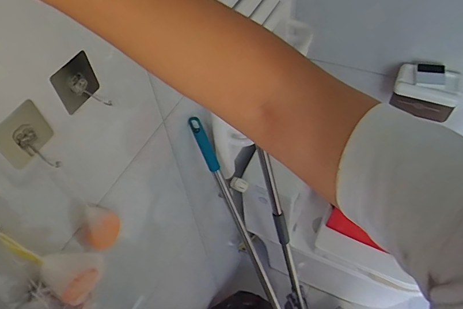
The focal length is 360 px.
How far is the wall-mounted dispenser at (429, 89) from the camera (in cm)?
118.4
